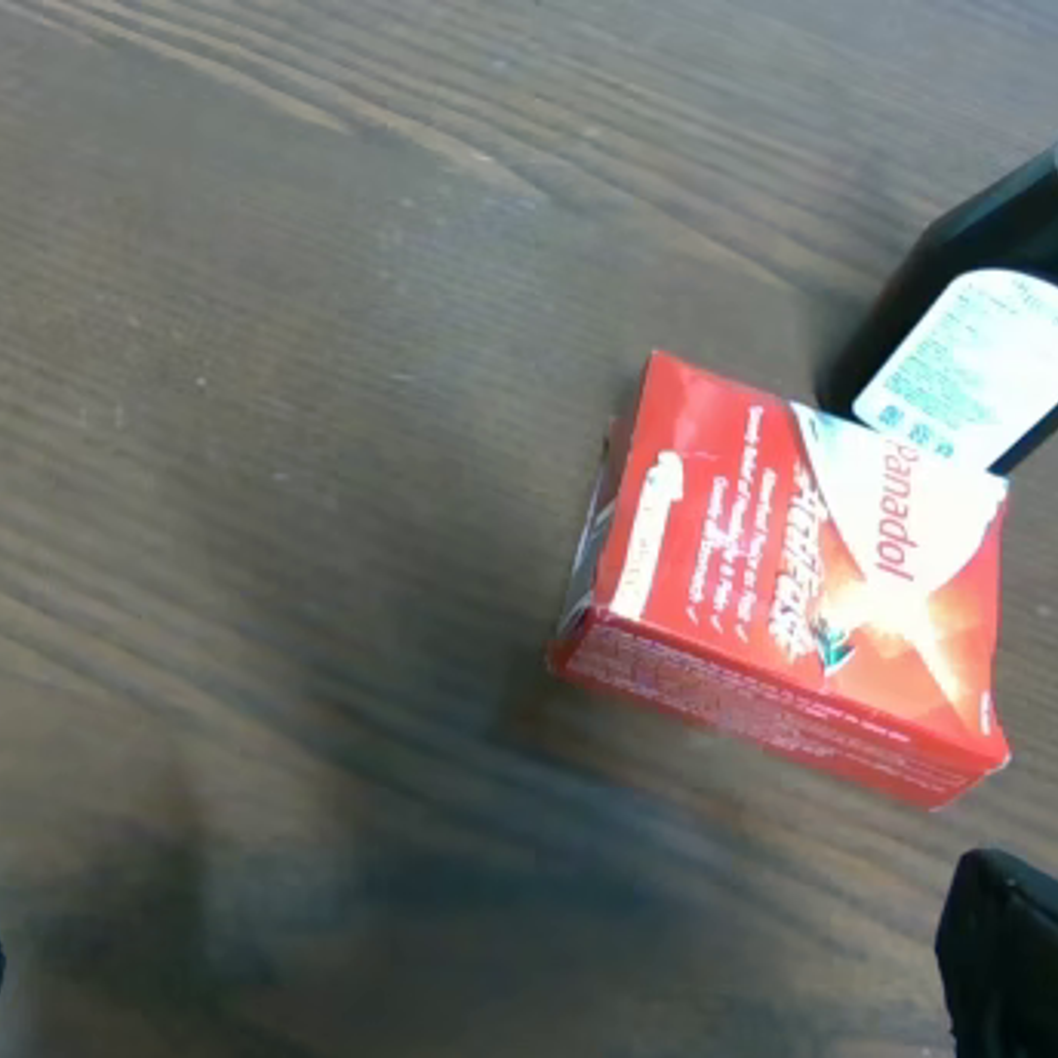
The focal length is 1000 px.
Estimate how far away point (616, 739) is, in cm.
20.9
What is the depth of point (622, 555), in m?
0.195
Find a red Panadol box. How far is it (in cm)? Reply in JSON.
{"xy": [782, 604], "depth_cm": 19.4}
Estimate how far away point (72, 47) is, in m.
0.286
